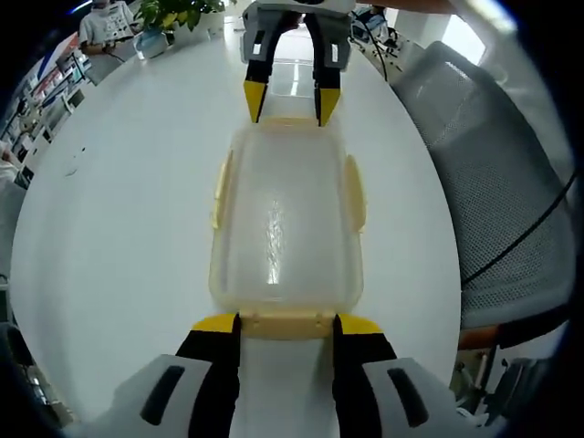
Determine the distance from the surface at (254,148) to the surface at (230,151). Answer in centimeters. 2.3 centimetres.
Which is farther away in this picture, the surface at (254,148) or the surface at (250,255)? The surface at (254,148).
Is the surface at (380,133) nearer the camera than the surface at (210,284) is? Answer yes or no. No.
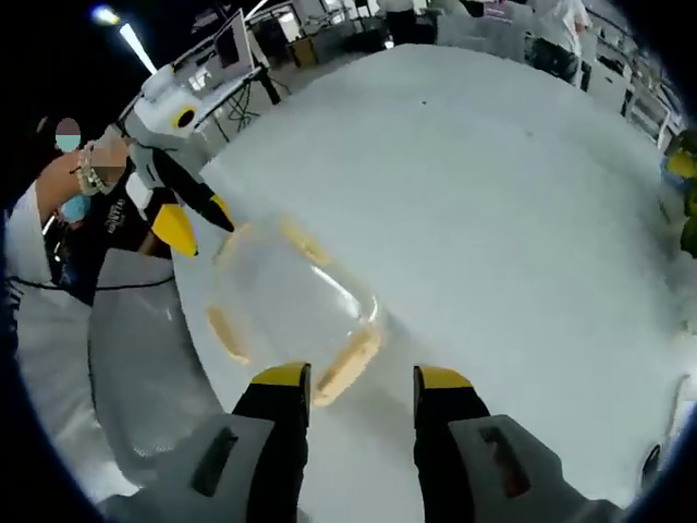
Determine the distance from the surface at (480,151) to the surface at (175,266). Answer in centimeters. 59.1 centimetres.
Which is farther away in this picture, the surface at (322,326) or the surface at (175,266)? The surface at (175,266).
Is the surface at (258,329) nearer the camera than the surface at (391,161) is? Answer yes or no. Yes.
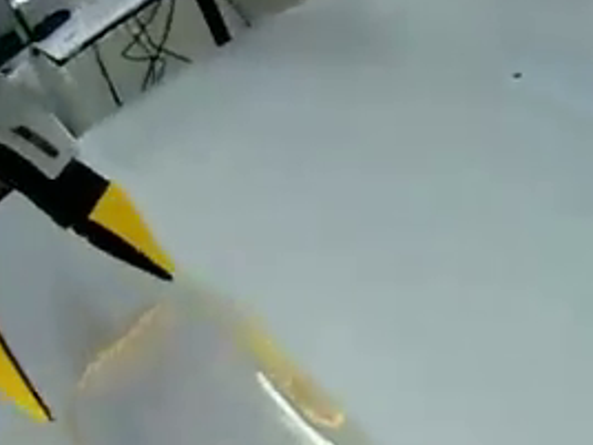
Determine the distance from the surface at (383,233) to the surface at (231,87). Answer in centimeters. 37.0 centimetres.
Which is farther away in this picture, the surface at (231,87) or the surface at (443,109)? The surface at (231,87).
